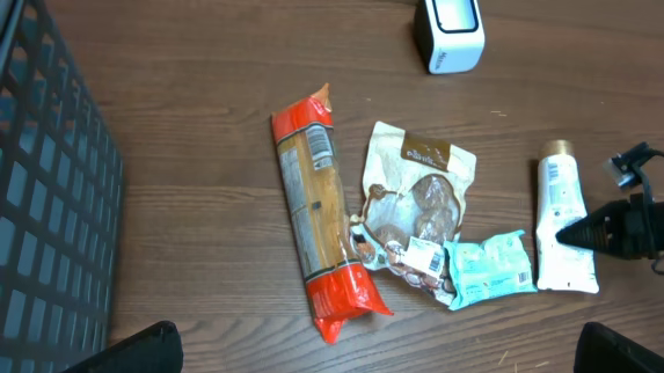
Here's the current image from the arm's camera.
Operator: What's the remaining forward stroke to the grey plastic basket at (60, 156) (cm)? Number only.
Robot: 18.6
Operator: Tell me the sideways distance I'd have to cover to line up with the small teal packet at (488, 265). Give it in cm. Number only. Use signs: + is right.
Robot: +14.1
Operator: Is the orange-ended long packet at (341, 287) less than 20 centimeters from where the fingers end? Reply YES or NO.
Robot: NO.
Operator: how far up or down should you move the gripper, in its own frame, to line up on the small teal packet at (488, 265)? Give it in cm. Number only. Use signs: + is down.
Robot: +19.1
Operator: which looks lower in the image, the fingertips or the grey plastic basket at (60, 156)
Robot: The fingertips.
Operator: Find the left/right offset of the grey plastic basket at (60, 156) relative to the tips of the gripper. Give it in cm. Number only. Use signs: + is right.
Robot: -22.4
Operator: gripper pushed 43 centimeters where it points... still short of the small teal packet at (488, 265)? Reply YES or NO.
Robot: NO.
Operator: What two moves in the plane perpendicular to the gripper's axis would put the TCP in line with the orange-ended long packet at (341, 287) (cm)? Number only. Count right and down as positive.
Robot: -3.2, +17.2
